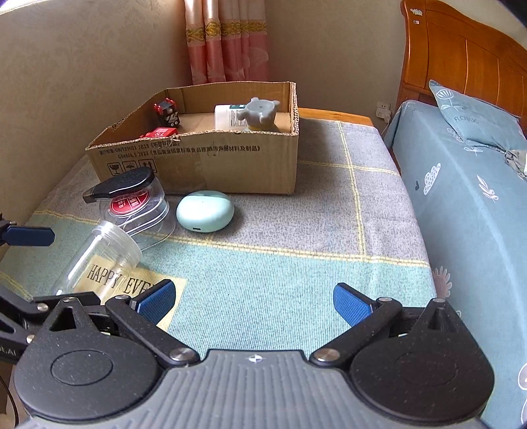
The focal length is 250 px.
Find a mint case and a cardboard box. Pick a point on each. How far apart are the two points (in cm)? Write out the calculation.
Mint case: pixel (205, 211), depth ~ 23.6 cm
Cardboard box: pixel (214, 162), depth ~ 24.8 cm
Difference across the image ~ 5.3 cm
Depth difference = 24.8 - 23.6 = 1.2 cm
Total distance = sqrt(difference across the image**2 + depth difference**2) = sqrt(5.3**2 + 1.2**2) = 5.4 cm
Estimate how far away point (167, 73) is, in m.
0.628
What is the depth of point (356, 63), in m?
1.053
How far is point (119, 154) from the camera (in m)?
0.247
